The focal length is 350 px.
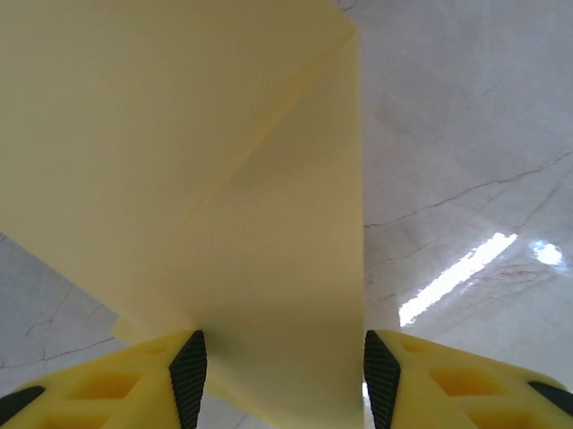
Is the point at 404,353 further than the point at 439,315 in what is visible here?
No

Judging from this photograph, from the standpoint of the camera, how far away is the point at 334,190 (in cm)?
10.8

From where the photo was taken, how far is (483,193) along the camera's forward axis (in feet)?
0.352

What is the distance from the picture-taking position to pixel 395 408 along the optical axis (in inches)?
2.78

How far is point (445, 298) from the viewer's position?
11.1 cm

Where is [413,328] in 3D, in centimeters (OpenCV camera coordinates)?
(4.2, 3.6, 11.2)

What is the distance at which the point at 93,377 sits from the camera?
6.7 centimetres

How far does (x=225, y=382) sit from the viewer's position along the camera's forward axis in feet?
0.377

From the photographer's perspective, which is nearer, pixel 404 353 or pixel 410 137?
pixel 404 353

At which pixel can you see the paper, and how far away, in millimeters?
(224, 178), 109 millimeters

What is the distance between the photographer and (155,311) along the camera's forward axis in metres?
0.114

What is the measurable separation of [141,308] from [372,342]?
0.242ft

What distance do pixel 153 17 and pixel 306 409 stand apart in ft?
0.433

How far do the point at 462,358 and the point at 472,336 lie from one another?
0.160 feet

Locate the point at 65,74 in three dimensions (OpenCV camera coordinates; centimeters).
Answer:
(-6.6, -4.3, 10.7)

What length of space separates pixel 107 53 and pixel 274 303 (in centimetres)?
9.2

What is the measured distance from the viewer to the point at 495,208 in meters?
0.108

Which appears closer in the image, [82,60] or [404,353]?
[404,353]
